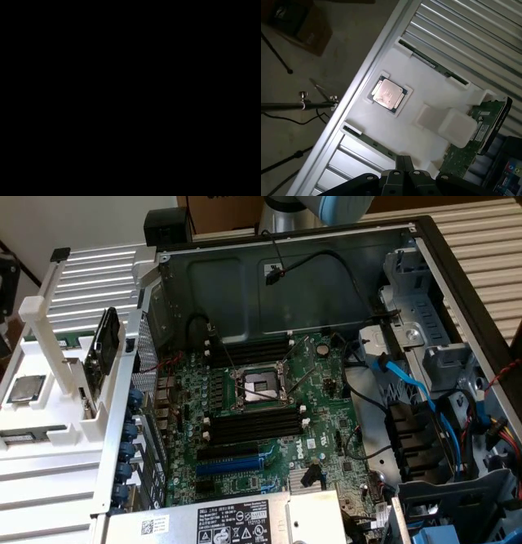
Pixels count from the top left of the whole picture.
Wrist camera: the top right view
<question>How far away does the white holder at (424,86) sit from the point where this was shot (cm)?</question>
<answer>Around 28.5 cm.</answer>
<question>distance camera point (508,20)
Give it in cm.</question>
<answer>Approximately 30.2 cm.</answer>
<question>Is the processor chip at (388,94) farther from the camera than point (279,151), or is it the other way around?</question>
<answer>Looks like point (279,151).</answer>
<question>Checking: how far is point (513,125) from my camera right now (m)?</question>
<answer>Close to 0.294 m.</answer>
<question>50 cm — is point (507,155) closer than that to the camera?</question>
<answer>yes</answer>
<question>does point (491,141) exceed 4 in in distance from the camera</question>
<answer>yes</answer>
